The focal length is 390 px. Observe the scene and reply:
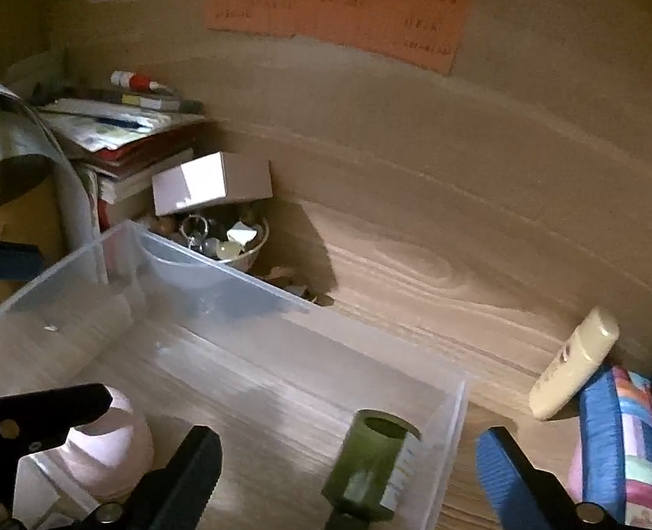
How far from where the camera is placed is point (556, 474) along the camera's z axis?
22.7 cm

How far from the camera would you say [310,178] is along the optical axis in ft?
1.05

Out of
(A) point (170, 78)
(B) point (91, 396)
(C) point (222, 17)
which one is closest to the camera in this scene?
(B) point (91, 396)

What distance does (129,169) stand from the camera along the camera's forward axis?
0.867ft

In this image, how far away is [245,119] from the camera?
31.5 centimetres

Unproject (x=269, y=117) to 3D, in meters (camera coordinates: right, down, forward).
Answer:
(-0.047, -0.123, 0.307)

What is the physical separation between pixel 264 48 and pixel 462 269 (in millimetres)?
239

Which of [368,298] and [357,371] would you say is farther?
[368,298]

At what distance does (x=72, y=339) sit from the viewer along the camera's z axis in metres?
0.23

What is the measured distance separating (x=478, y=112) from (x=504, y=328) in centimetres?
17.9

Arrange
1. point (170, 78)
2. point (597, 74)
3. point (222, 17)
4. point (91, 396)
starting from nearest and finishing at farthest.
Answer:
point (91, 396)
point (597, 74)
point (222, 17)
point (170, 78)

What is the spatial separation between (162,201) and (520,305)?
0.30 m

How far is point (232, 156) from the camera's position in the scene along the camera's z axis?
0.909ft

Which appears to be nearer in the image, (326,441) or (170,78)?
(326,441)

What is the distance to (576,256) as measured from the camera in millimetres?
255

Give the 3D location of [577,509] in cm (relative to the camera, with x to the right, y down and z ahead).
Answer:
(5.5, 5.0, 5.9)

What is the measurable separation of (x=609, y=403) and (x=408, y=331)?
0.18m

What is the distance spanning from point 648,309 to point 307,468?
0.29 metres

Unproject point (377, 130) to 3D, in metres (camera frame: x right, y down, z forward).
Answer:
(0.037, -0.101, 0.279)

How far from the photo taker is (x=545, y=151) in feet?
0.77

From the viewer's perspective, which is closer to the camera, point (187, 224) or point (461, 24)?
point (461, 24)

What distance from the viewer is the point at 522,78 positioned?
219mm

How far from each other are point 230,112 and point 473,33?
20.3 cm
